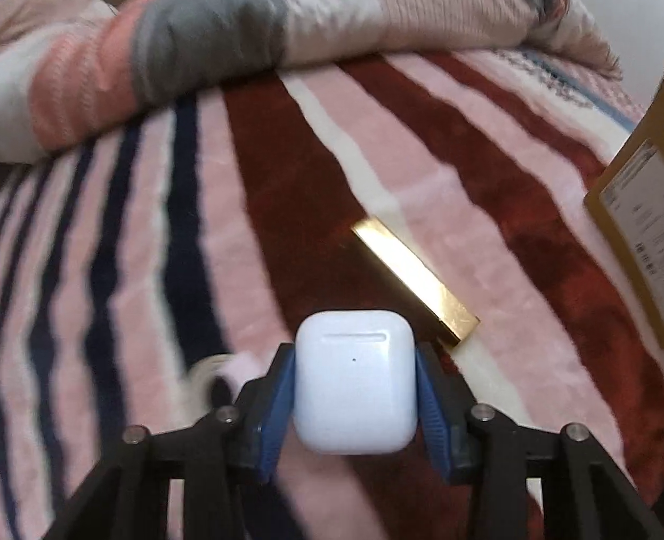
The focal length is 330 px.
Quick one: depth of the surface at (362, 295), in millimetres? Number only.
185
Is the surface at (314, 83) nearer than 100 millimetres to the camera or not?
Nope
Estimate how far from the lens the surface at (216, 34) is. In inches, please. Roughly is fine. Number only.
11
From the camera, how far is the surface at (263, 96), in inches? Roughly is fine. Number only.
13
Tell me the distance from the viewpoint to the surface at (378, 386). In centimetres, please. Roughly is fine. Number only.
11
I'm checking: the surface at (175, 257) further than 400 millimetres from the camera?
Nope
